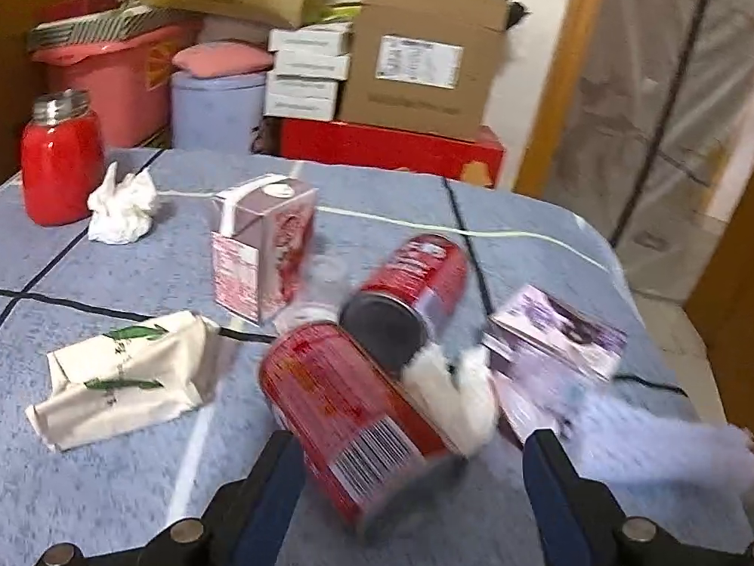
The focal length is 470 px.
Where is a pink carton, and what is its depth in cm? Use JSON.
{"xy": [263, 250], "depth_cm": 22.8}
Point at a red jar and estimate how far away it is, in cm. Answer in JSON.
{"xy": [57, 156], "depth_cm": 26.9}
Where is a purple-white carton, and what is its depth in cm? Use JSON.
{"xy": [552, 344], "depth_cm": 23.7}
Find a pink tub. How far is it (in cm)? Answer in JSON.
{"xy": [118, 78], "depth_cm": 56.0}
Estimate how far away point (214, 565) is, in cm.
6.7
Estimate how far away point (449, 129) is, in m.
0.765
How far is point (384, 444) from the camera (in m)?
0.156
